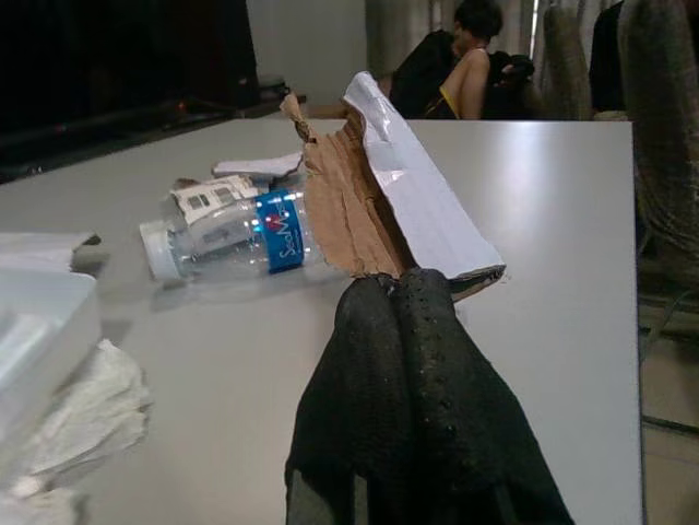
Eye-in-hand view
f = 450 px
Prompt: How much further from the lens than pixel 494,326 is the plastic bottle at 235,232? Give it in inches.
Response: around 1.8 inches

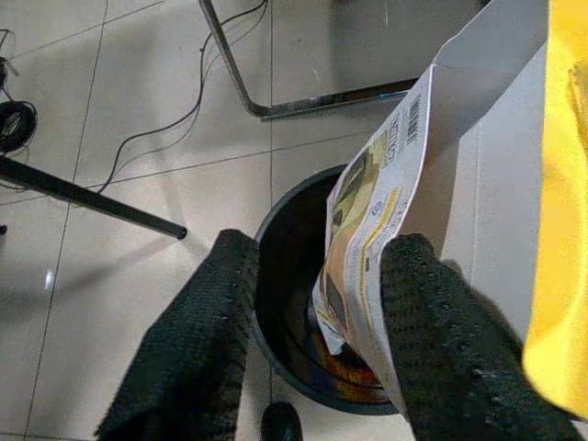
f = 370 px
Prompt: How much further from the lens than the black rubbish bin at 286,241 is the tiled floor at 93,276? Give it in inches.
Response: around 13.4 inches

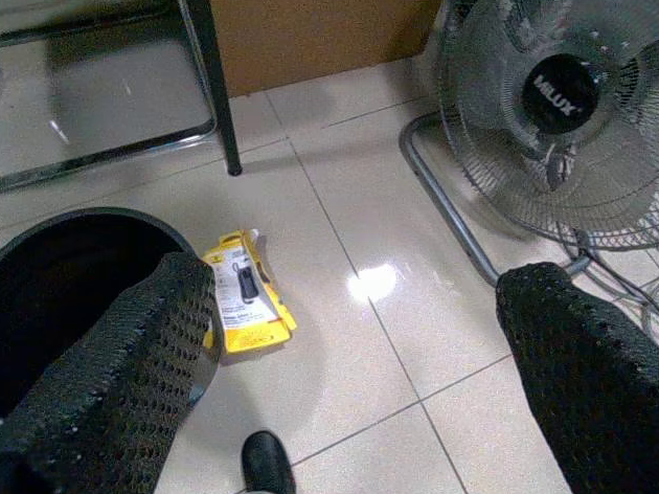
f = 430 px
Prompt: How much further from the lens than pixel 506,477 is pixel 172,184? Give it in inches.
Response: around 5.5 inches

